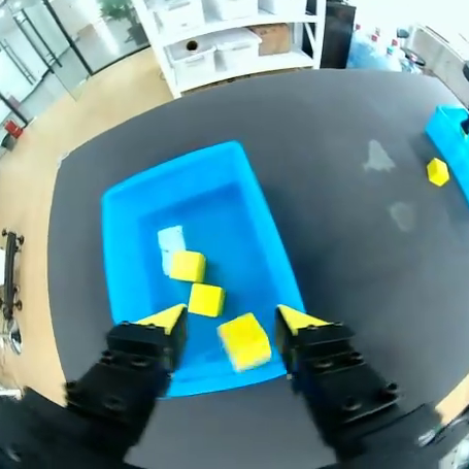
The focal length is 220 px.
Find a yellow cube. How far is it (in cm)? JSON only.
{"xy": [205, 299], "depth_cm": 20.6}
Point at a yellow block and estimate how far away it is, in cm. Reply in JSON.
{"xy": [187, 267], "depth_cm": 22.0}
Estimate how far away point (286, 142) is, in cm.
29.8
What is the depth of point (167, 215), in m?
0.28
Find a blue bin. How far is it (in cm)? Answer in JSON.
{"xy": [203, 195], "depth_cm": 28.0}
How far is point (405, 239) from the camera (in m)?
0.23
